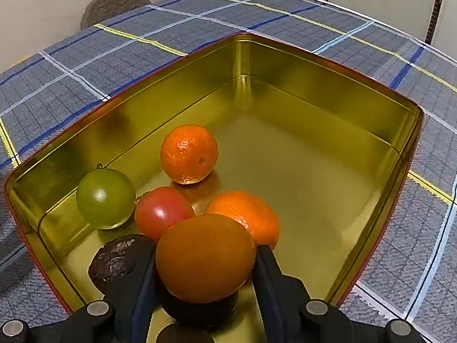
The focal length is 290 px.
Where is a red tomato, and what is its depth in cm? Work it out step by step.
Pixel: (162, 207)
Endpoints: (137, 226), (182, 195)
Size in the image = √((182 − 137)² + (226 − 195)²) = 55 px
Physical size ≈ 3.0 cm
Distance = focal length × physical size ÷ size in the image = 290 × 3.0 ÷ 55 = 15.8 cm
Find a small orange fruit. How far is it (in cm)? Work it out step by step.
Pixel: (188, 147)
Endpoints: (184, 125), (193, 182)
Size in the image = √((193 − 184)² + (182 − 125)²) = 58 px
Physical size ≈ 3.6 cm
Distance = focal length × physical size ÷ size in the image = 290 × 3.6 ÷ 58 = 18.0 cm
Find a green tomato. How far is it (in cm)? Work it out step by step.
Pixel: (105, 194)
Endpoints: (105, 168), (105, 229)
Size in the image = 229 − 168 = 61 px
Physical size ≈ 3.5 cm
Distance = focal length × physical size ÷ size in the image = 290 × 3.5 ÷ 61 = 16.6 cm
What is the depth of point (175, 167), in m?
0.17
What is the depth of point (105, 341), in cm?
6.7
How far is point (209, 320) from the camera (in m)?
0.12
